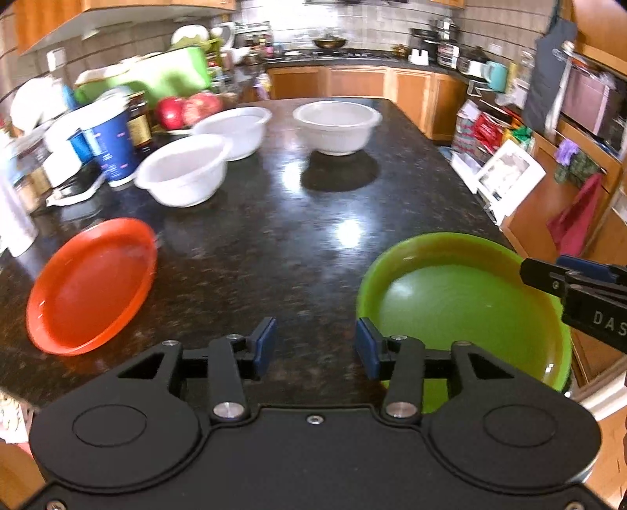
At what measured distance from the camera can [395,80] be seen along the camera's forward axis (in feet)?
7.35

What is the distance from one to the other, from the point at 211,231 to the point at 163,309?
108 mm

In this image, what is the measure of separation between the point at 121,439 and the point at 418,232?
1.005 feet

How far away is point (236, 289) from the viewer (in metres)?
0.25

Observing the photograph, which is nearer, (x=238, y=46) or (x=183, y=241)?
(x=183, y=241)

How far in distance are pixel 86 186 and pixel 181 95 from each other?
0.39 meters

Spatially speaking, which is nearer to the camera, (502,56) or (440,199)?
(440,199)

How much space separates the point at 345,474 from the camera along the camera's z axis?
1.64 inches

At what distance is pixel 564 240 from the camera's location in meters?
1.06

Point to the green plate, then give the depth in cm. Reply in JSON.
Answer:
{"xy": [470, 302], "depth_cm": 23.2}

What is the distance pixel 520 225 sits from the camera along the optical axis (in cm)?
148.6

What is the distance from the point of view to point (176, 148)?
1.159 feet

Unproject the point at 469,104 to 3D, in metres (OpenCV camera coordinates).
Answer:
(1.334, -1.314, 2.045)

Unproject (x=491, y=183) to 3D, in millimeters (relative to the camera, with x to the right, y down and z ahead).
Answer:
(978, -406, 1383)

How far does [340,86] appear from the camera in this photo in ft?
7.51

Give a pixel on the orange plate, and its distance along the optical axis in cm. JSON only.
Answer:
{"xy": [92, 285], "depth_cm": 25.2}

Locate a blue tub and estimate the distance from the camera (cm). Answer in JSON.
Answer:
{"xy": [112, 145], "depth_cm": 35.0}

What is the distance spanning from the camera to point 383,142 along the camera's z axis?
463mm

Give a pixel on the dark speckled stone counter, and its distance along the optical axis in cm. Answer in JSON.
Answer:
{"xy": [274, 243], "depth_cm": 29.3}

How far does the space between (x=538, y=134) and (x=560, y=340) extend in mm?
1585

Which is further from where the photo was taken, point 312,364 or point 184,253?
point 184,253
